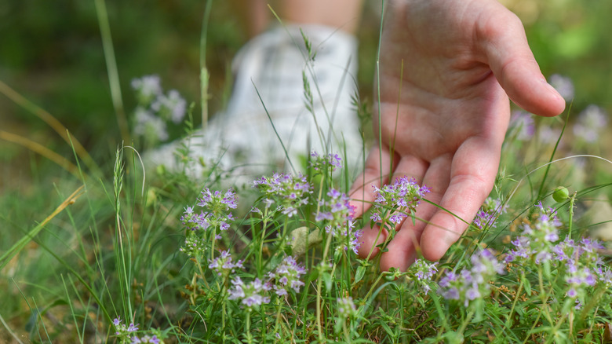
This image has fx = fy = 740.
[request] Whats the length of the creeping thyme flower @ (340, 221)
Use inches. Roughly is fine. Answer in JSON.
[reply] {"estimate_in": 1}
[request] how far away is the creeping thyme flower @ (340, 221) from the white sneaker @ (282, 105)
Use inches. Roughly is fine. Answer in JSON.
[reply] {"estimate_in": 16}
